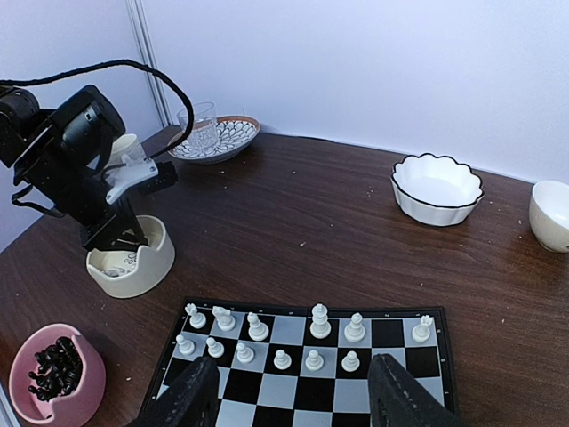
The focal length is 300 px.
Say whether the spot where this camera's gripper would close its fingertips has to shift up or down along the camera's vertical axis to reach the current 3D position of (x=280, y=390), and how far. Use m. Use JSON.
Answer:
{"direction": "down", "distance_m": 0.100}

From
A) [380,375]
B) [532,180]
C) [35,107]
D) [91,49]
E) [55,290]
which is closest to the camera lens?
[380,375]

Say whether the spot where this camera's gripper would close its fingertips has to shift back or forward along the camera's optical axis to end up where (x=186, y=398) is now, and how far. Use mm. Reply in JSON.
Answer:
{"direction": "back", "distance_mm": 26}

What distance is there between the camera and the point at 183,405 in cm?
6.4

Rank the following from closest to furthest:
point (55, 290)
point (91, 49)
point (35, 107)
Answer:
point (35, 107), point (55, 290), point (91, 49)

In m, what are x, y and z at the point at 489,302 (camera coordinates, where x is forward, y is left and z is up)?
(0.278, -0.226, -0.104)

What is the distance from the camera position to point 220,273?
366mm

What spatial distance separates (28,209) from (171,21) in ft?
1.925

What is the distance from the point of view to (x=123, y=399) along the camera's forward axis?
0.776 feet

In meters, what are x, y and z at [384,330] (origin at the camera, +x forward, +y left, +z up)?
(0.263, -0.091, -0.114)

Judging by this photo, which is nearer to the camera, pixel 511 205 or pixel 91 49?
pixel 511 205

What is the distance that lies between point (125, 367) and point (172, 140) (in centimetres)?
50.4

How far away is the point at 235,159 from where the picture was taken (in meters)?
0.596

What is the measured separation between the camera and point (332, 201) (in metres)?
0.455

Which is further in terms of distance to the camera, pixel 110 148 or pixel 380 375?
pixel 110 148

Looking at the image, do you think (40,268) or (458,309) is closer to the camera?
(458,309)

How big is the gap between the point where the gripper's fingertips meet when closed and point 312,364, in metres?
0.168

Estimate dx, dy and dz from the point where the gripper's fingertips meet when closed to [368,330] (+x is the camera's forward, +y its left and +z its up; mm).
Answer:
(174, -74, -59)

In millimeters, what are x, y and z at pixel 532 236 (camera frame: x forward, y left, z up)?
(339, -353, -36)

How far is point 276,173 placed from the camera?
536 mm

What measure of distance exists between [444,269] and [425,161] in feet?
0.645

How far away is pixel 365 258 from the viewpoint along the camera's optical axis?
36.0cm

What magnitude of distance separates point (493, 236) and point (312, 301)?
26.9 cm

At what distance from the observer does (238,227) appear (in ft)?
1.420

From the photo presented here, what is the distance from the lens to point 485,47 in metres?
0.378

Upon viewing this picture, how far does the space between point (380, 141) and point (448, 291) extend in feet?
1.203

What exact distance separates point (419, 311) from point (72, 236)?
0.573m
